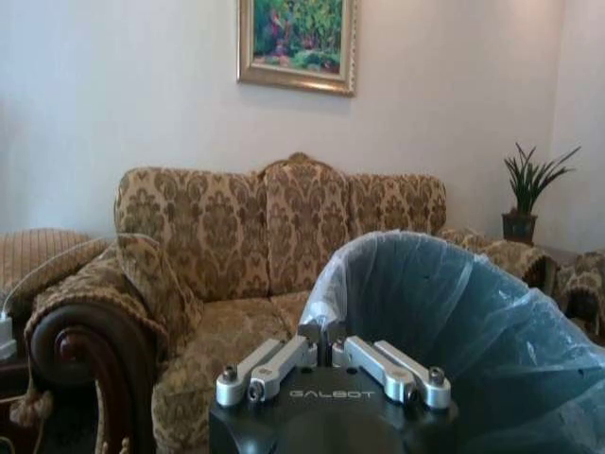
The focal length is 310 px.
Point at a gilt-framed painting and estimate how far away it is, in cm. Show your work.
Position in the image: (295, 43)
Edges: (238, 48), (354, 48)
Apparent span = 354 - 238 = 116 px
Real span ~ 79.1 cm
Distance = focal length * real span / apparent span = 310 * 79.1 / 116 = 211.4 cm
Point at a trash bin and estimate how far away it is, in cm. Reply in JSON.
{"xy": [526, 373], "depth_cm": 26.7}
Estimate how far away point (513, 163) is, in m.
2.576
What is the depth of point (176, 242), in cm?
151.6
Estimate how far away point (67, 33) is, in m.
1.580
